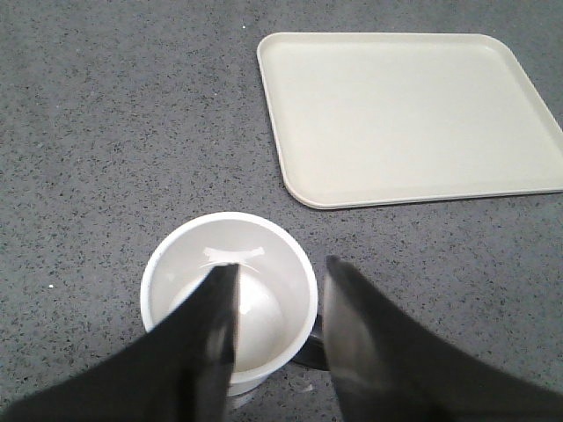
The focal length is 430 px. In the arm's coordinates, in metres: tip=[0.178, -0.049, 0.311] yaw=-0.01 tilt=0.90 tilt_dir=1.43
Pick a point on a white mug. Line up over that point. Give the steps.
White mug: pixel (278, 294)
Where the gripper would land: (217, 393)
Gap right in the image ≈ 0.033 m
Gap up in the image ≈ 0.060 m
Image right, in the arm's axes = (cos(yaw), sin(yaw)) = (cos(-0.01), sin(-0.01)) = (1.000, -0.010)
Image up, in the arm's axes = (-sin(yaw), cos(yaw)) = (0.010, 1.000)
Move = gap right * image right + gap up * image up = 0.033 * (1.000, -0.010) + 0.060 * (0.010, 1.000) = (0.034, 0.060) m
Target = tip + move = (0.178, -0.049) + (0.034, 0.060) = (0.212, 0.011) m
Distance to move = sqrt(0.034^2 + 0.060^2) = 0.069 m
Lined up to begin with (within 0.02 m)? 0.069 >= 0.02, so no
